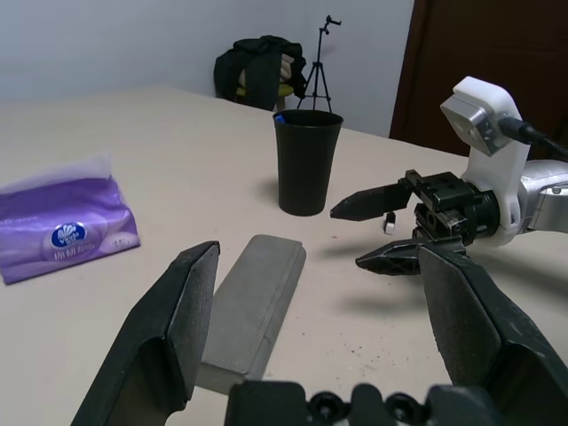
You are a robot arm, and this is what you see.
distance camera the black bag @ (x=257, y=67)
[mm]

1632

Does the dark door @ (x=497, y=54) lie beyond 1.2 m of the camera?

Yes.

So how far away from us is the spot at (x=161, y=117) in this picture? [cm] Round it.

82

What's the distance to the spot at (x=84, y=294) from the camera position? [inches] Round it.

12

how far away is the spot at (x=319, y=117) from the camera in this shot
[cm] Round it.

43

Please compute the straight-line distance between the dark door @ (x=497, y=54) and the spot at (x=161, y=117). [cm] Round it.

169

